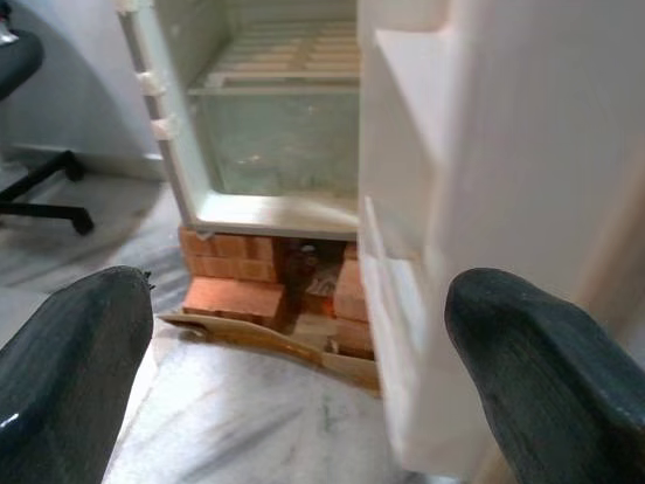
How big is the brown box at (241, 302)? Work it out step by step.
Physical size ≈ 20.9 cm
Opposite edges: (187, 296), (283, 307)
Size in the image = sqrt((283 - 187)^2 + (307 - 296)^2) = 97 px
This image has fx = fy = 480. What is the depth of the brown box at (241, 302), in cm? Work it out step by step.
Depth = focal length * physical size / size in the image = 480 * 20.9 / 97 = 103.4 cm
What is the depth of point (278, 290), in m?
1.001
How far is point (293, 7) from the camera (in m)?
0.916
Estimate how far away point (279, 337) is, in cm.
92.6
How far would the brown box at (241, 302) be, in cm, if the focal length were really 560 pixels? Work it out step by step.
Depth = focal length * physical size / size in the image = 560 * 20.9 / 97 = 120.7 cm
